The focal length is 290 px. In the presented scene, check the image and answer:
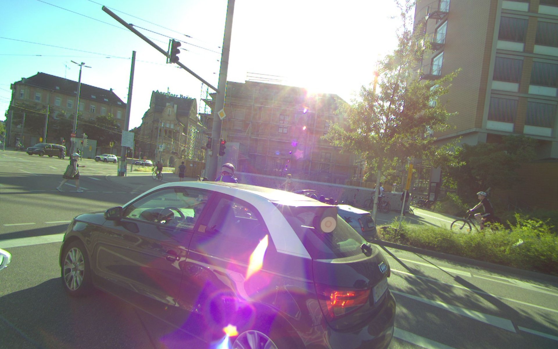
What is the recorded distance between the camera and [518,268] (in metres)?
7.62

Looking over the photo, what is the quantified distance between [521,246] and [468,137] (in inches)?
934

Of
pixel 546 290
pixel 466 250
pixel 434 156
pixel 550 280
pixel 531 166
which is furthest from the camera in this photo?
pixel 531 166

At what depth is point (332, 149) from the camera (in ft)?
127

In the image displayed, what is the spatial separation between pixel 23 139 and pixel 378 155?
254 feet

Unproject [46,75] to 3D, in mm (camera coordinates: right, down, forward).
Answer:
(-62070, -27417, 76228)

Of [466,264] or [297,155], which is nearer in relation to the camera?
[466,264]

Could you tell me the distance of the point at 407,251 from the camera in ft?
28.3

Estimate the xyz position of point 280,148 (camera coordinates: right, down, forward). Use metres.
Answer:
(0.03, -4.18, 37.14)

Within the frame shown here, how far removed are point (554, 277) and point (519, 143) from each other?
2046 cm

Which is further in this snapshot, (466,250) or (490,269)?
(466,250)

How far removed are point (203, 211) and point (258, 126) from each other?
117 feet

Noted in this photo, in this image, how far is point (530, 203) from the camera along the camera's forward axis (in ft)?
80.3

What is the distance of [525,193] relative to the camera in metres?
25.0

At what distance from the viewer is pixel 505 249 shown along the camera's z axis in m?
7.83

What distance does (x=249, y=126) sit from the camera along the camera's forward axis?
38.1 meters

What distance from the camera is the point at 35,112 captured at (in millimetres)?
64779

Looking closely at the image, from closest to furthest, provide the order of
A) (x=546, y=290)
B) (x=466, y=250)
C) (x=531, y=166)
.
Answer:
1. (x=546, y=290)
2. (x=466, y=250)
3. (x=531, y=166)

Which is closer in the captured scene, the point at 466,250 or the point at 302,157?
the point at 466,250

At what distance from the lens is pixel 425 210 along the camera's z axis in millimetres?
26076

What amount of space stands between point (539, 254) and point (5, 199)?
15.0 m

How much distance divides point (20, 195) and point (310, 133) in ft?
107

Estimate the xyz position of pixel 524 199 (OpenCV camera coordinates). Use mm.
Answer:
(21323, 1403, 25057)
